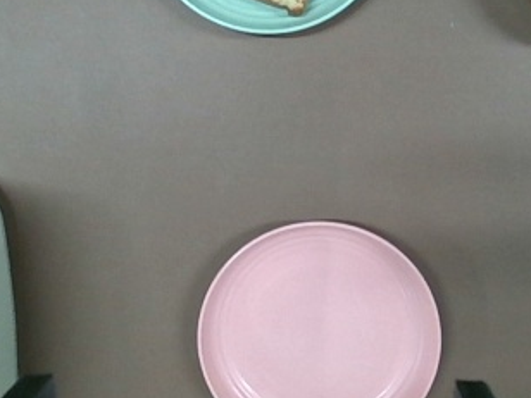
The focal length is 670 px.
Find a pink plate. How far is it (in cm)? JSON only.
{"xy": [319, 338], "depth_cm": 56.6}
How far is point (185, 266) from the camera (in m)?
0.564
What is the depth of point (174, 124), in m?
0.551
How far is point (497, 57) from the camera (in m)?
0.544
